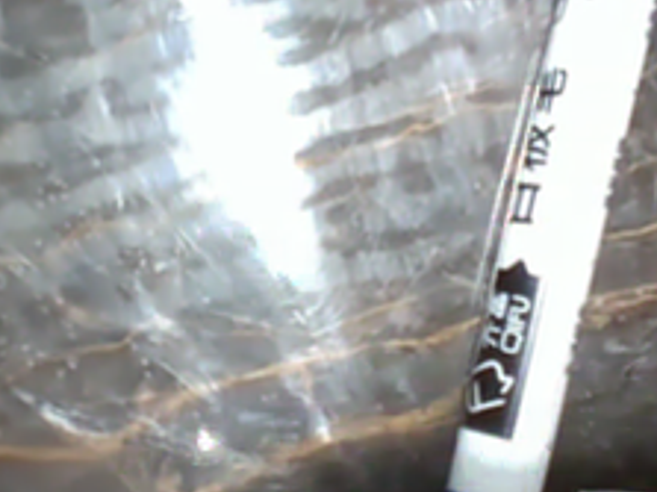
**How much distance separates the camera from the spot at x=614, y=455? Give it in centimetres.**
~22.5 centimetres

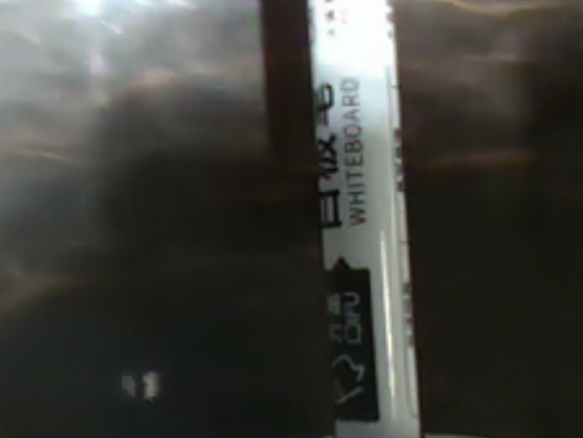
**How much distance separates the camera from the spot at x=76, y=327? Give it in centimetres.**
~32.1 centimetres

